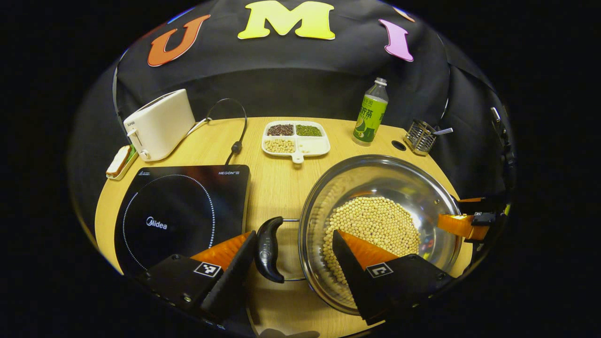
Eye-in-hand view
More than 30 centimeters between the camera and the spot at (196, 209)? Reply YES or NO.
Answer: NO.
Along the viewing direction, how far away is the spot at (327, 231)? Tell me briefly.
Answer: 18.8 centimeters.
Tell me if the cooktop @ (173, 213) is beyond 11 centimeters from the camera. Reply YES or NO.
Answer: YES.
